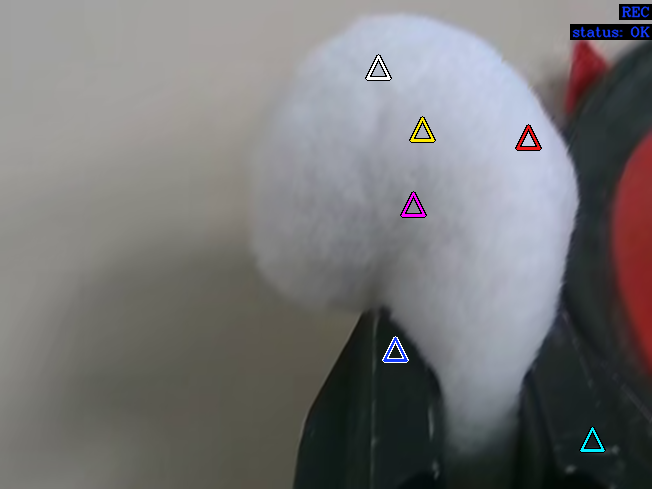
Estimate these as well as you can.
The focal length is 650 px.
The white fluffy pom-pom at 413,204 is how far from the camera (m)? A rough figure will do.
Around 0.07m.
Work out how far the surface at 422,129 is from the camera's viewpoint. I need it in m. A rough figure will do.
Depth: 0.07m.
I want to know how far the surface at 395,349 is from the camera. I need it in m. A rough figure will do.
It's roughly 0.07m from the lens.
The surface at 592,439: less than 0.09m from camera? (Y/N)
Y.
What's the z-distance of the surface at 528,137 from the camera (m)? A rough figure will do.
That's 0.07m.
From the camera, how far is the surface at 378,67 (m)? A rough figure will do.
Somewhere near 0.07m.
